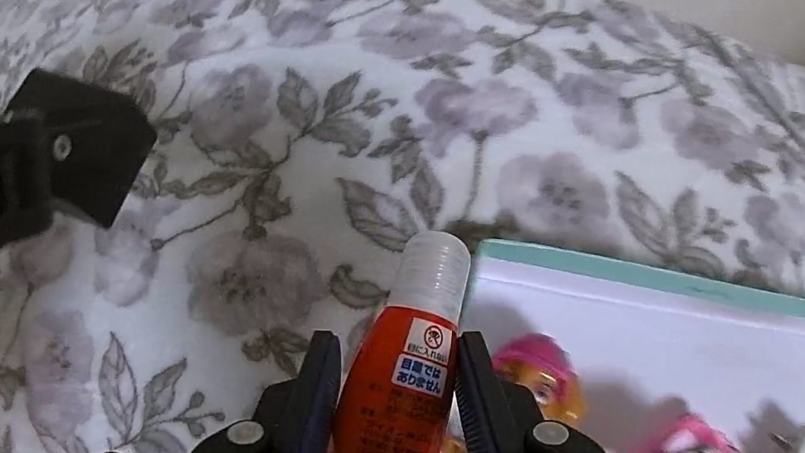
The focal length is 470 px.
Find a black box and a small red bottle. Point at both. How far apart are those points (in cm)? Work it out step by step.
Black box: at (76, 148), depth ~ 9.5 cm
Small red bottle: at (395, 415), depth ~ 10.1 cm
Gap in the image plane ~ 9.9 cm
Depth gap = 10.1 - 9.5 = 0.6 cm
Total distance = sqrt(gap in the image plane**2 + depth gap**2) = sqrt(9.9**2 + 0.6**2) = 9.9 cm
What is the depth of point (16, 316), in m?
0.221
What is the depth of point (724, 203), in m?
0.229
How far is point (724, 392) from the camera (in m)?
0.177
